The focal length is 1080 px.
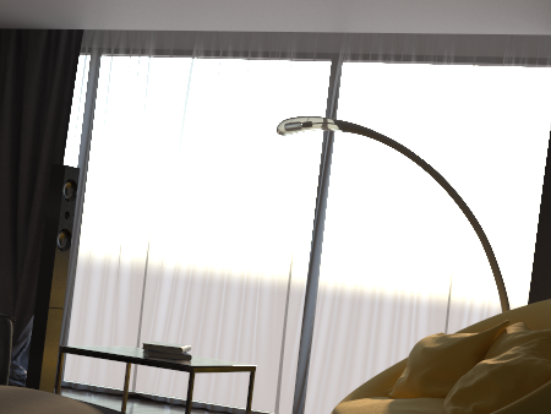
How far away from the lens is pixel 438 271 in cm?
680

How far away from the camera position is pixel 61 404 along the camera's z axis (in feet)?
11.1

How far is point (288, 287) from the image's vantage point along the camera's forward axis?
7182 millimetres

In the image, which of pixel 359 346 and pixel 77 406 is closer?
pixel 77 406

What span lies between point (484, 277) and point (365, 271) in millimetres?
773

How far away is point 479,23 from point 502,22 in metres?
0.14

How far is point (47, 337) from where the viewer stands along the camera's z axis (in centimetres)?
434

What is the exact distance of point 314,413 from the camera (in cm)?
705

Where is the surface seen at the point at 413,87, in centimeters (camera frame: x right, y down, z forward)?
(90, -78, 705)

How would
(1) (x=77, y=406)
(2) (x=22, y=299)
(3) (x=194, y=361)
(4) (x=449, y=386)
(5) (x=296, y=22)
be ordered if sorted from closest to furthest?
(1) (x=77, y=406) → (3) (x=194, y=361) → (4) (x=449, y=386) → (5) (x=296, y=22) → (2) (x=22, y=299)

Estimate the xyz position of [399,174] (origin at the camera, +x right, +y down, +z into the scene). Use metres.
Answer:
(0.81, -0.21, 6.97)

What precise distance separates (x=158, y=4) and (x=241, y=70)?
1.10 m

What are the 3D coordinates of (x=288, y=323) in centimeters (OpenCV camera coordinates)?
(9, 78, 716)

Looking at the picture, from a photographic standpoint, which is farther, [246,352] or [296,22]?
[246,352]

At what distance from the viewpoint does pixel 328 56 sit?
7.27m

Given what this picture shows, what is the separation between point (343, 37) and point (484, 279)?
1871 millimetres

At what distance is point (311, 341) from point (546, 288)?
167 cm

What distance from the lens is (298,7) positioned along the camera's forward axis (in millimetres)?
6290

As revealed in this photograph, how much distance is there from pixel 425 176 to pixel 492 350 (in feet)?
7.82

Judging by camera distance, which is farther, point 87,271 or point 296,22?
point 87,271

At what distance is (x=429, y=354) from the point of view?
192 inches

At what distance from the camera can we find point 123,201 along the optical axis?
778 centimetres

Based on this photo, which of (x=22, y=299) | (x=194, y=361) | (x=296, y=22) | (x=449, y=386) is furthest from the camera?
(x=22, y=299)
